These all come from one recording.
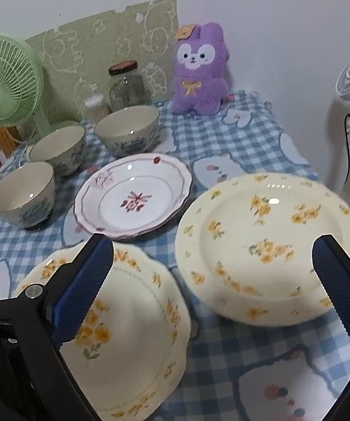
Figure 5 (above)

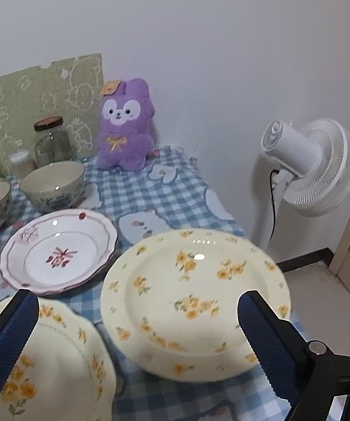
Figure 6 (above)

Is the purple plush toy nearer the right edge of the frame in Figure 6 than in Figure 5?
no
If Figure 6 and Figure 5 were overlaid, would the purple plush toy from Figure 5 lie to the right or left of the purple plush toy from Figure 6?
right
